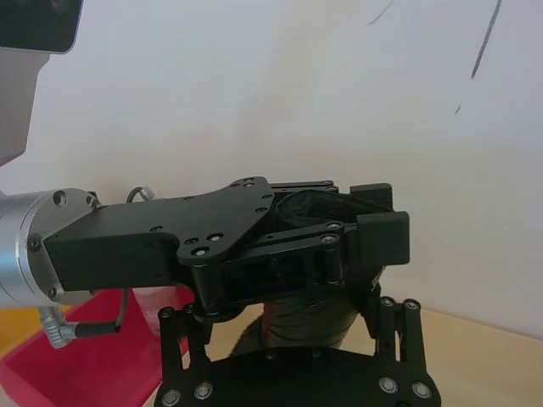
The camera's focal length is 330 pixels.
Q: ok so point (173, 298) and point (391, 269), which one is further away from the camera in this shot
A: That would be point (173, 298).
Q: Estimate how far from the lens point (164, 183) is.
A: I'd say 47.5 cm.
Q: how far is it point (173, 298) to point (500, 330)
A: They're about 35.3 cm apart.
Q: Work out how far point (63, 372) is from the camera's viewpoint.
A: It's about 39.7 cm away.
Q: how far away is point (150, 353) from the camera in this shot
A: 42.0 cm, roughly.
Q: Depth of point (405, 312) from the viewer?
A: I'd estimate 14.2 cm.
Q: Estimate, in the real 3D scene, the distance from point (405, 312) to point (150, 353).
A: Approximately 37.8 cm.
